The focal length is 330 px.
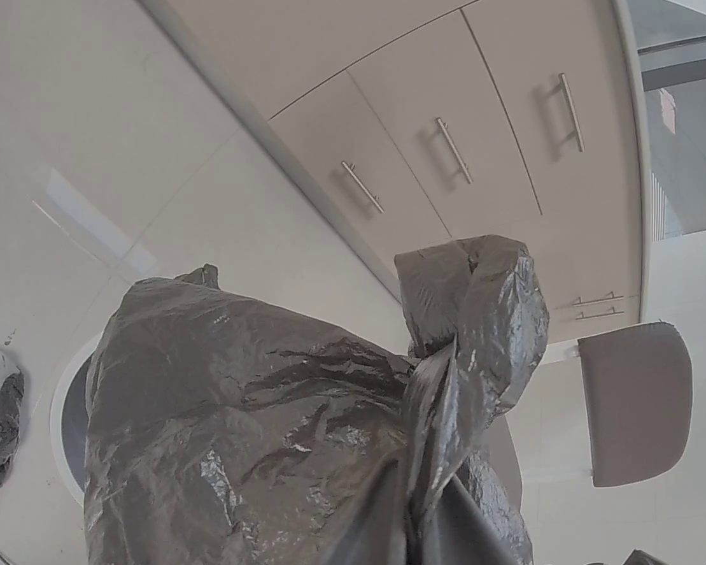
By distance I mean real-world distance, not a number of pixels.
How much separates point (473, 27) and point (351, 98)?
0.835 ft

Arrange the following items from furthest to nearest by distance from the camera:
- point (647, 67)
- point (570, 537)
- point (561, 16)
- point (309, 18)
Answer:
point (570, 537) → point (647, 67) → point (309, 18) → point (561, 16)

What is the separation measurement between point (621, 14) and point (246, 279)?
0.828 m

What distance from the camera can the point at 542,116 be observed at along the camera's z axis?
475 millimetres

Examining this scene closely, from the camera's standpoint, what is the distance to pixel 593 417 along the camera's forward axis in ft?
1.579

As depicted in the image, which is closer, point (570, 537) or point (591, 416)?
point (591, 416)

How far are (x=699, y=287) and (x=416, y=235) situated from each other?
1.222 meters

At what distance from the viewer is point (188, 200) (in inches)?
24.64

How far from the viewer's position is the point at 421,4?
40.6cm

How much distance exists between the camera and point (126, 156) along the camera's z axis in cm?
53.2

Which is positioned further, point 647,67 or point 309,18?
point 647,67

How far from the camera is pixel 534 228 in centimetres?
67.2

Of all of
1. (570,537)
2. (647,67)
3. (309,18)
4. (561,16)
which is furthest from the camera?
(570,537)

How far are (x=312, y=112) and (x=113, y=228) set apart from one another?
42.6 cm

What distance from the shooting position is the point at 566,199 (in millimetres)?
581

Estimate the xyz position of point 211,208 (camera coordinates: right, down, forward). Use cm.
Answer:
(-29.9, -15.3, 66.6)

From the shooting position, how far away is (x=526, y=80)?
0.440m

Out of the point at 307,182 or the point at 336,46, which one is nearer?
the point at 336,46

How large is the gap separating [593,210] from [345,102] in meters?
0.558

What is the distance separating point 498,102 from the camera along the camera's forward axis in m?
0.488

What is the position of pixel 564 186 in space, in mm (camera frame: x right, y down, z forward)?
(420, -197, 564)

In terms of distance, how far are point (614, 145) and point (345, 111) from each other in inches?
20.28

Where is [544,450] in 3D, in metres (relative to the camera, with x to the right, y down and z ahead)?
(0.675, 0.617, 0.978)
